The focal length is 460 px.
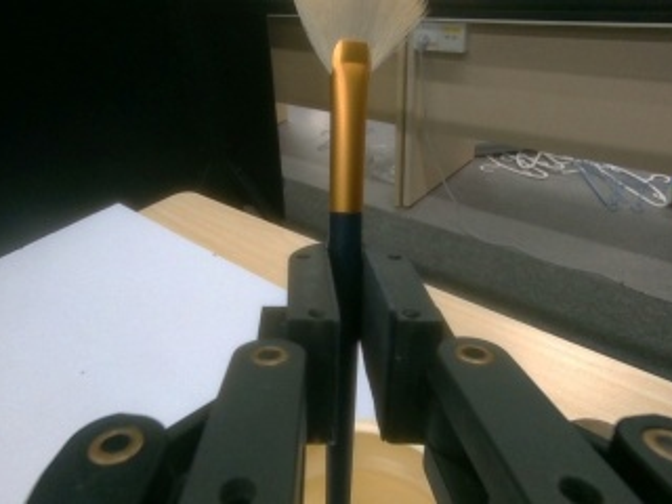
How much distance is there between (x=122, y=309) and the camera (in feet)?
1.28

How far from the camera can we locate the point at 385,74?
1.60 metres

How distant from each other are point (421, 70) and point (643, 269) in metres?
0.94

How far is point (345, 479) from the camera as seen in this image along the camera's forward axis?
0.315 ft

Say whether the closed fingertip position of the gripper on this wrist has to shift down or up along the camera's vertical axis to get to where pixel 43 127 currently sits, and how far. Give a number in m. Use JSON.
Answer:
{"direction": "up", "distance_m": 0.238}

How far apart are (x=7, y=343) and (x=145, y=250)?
0.15 metres

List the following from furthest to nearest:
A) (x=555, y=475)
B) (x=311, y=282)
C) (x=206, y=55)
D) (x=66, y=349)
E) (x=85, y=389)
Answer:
(x=206, y=55), (x=66, y=349), (x=85, y=389), (x=311, y=282), (x=555, y=475)

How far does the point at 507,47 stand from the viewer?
1350mm

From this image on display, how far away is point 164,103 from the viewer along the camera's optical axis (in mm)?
1035

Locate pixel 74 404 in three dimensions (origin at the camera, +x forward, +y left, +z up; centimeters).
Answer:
(30.7, 18.4, -10.7)

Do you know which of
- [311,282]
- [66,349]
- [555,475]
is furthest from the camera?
[66,349]

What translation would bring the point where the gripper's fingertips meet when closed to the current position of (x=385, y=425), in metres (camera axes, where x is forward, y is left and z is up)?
(-0.034, -0.008, -0.023)

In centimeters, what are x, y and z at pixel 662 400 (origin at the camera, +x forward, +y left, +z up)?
(32.2, -21.9, -10.0)

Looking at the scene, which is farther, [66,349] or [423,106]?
[423,106]

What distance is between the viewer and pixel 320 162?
2314mm

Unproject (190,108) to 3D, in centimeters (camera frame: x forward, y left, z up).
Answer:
(110.4, 36.2, 35.7)

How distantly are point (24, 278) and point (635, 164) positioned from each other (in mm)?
1478

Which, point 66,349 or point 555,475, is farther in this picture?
point 66,349

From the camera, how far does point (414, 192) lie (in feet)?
6.02

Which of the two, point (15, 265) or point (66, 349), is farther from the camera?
point (15, 265)

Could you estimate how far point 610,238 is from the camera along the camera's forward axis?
1.62 meters

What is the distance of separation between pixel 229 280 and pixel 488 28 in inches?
49.95

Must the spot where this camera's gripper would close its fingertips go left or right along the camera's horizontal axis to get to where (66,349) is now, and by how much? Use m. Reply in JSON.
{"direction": "left", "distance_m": 0.218}

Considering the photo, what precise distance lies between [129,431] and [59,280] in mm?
449

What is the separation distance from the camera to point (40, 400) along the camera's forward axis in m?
0.31

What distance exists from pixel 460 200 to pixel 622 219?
559mm

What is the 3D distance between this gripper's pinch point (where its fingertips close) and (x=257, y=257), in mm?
375
